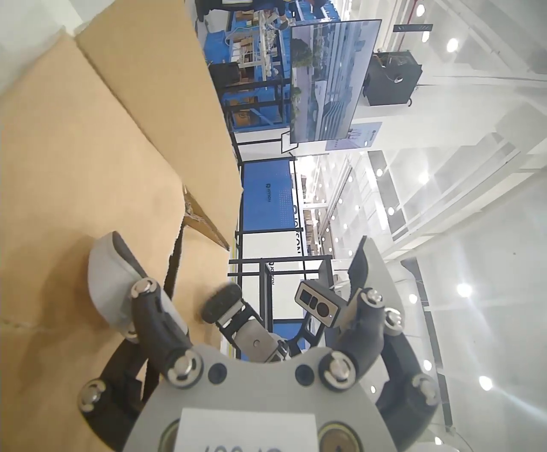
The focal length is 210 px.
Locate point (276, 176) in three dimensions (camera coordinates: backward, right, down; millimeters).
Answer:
(-3191, 244, -821)

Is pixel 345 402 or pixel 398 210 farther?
pixel 398 210

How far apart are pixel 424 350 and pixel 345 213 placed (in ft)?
12.28

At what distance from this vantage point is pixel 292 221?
9.641 ft

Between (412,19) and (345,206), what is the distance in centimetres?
438.2

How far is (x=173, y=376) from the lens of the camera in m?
0.06

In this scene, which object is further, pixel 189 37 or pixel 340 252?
pixel 340 252

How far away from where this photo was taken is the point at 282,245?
2.87m

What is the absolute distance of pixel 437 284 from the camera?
412.8cm

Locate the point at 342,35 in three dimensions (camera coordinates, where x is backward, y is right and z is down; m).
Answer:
(-1.446, 0.619, -1.462)

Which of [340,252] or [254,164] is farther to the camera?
[340,252]

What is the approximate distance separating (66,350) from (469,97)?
430.8 centimetres

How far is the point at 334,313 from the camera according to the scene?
0.22 m

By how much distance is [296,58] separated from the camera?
1.59 m

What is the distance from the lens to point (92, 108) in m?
0.11

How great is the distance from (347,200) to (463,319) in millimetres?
3787

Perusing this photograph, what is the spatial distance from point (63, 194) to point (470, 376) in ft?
18.09

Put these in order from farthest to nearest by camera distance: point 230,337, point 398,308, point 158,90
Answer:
1. point 230,337
2. point 158,90
3. point 398,308

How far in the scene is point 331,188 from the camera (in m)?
6.24

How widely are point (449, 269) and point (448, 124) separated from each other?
8.999 feet

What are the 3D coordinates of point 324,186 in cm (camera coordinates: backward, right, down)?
(-639.6, 199.5, -134.3)

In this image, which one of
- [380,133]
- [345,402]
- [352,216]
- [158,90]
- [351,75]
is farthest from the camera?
[352,216]

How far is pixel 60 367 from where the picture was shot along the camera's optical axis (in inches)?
3.25
